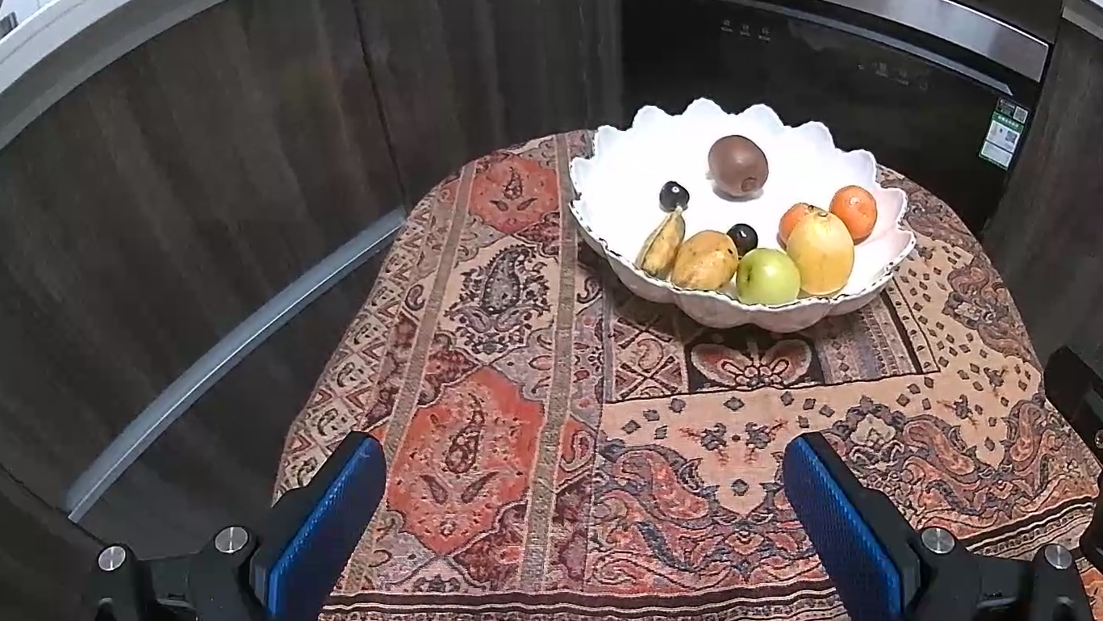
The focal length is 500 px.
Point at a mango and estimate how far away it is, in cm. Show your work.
Location: (703, 261)
Edge pixels: (678, 252), (734, 272)
Size in pixels = √((734 − 678)² + (272 − 252)²) = 59 px
True size ≈ 4.3 cm
Distance = focal length × true size / size in pixels = 500 × 4.3 / 59 = 36.4 cm
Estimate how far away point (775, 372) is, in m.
0.326
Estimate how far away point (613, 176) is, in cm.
43.3
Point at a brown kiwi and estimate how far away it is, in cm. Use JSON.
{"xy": [738, 164], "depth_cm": 42.9}
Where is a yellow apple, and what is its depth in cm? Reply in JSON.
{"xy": [820, 254], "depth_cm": 32.6}
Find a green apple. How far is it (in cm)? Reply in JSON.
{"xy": [768, 277], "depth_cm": 32.7}
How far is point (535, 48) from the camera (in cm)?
62.8
